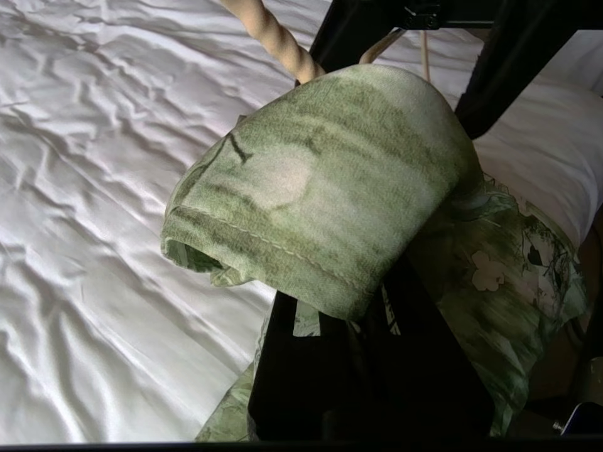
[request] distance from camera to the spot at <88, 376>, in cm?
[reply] 35.7
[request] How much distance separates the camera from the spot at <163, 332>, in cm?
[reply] 38.2
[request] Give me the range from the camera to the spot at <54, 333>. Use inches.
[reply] 14.8
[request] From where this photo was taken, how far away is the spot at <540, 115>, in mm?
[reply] 555
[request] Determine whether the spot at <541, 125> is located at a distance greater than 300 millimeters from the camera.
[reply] Yes
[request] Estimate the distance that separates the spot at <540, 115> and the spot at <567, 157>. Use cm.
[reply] 7.0
